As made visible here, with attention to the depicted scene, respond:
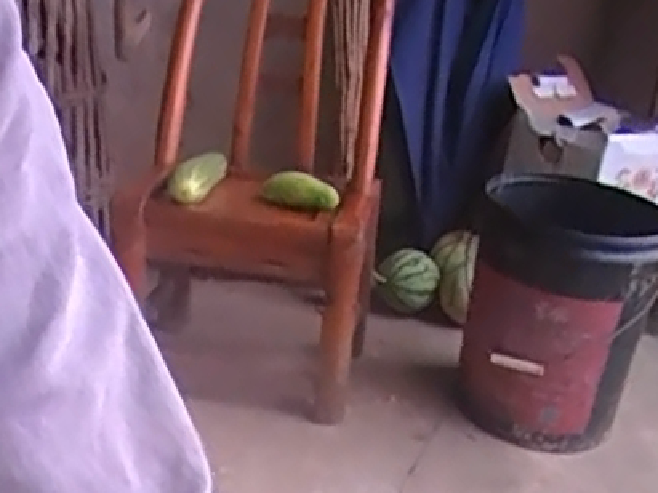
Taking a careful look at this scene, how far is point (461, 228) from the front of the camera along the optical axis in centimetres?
189.2

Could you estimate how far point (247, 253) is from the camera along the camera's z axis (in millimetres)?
1437

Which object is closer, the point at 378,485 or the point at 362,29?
the point at 378,485

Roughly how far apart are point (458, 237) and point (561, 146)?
10.76 inches

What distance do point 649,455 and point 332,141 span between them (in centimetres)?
81.3

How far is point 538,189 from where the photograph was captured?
5.053 ft

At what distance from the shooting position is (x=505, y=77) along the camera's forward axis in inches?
76.64

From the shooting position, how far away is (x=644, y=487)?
1389 millimetres

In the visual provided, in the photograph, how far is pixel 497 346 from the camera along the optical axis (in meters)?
1.436

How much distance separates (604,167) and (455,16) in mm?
460

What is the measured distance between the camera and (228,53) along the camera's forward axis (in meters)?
1.631

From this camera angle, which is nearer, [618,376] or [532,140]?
[618,376]

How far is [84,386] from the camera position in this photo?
0.284m

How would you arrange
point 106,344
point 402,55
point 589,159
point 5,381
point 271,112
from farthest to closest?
point 402,55 → point 589,159 → point 271,112 → point 106,344 → point 5,381

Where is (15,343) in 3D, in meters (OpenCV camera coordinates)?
(-0.090, 0.028, 0.267)

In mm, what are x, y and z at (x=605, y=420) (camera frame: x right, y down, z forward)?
(445, 279, 1467)

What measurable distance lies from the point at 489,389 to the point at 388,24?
0.634 m

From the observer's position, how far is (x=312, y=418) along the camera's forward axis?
153.9 centimetres

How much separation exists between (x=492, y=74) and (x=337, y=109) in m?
0.376

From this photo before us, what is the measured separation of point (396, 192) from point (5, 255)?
1.721 meters

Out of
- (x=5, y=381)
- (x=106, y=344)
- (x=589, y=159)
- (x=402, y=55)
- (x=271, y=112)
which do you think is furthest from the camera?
(x=402, y=55)

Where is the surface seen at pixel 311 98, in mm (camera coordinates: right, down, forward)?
(-30, -255, 1587)

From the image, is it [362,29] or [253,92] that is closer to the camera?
[253,92]
